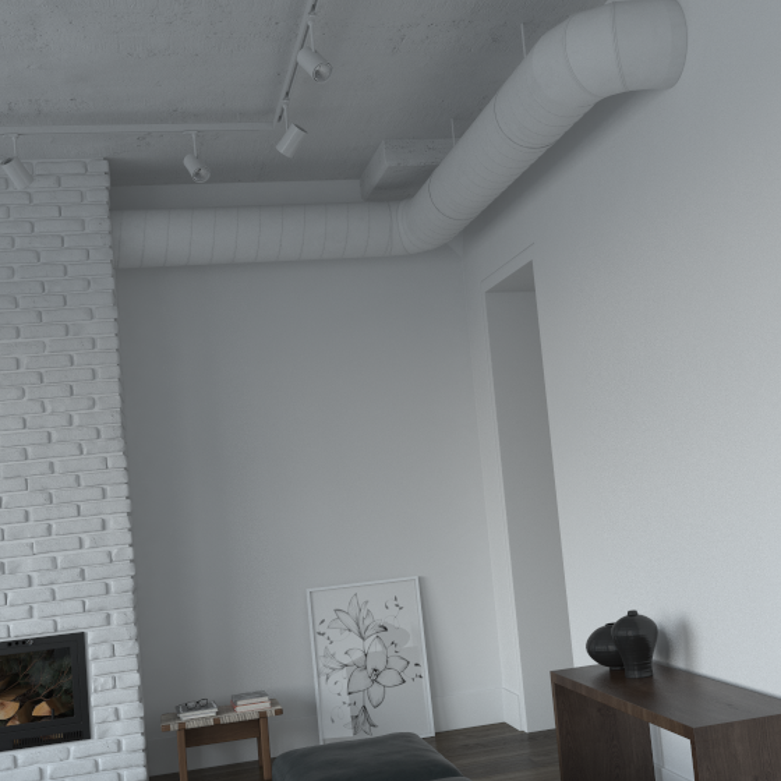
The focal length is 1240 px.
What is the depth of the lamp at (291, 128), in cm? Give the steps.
Opposite edges: (288, 93), (285, 157)
Actual span ≈ 28.3 cm
Apparent span = √((288 - 285)² + (157 - 93)²) = 64 px
Depth = focal length · actual span / apparent span = 1240 · 28.3 / 64 = 548.3 cm
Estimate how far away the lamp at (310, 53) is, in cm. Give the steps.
Opposite edges: (306, 17), (328, 79)
Actual span ≈ 24.4 cm
Apparent span = √((328 - 306)² + (79 - 17)²) = 66 px
Depth = focal length · actual span / apparent span = 1240 · 24.4 / 66 = 458.4 cm
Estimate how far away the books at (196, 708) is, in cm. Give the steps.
Opposite edges: (176, 712), (216, 705)
Actual span ≈ 20.9 cm
Apparent span = √((216 - 176)² + (712 - 705)²) = 41 px
Depth = focal length · actual span / apparent span = 1240 · 20.9 / 41 = 632.1 cm
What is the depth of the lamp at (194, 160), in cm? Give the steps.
Opposite edges: (191, 133), (208, 180)
Actual span ≈ 23.2 cm
Apparent span = √((208 - 191)² + (180 - 133)²) = 50 px
Depth = focal length · actual span / apparent span = 1240 · 23.2 / 50 = 575.4 cm
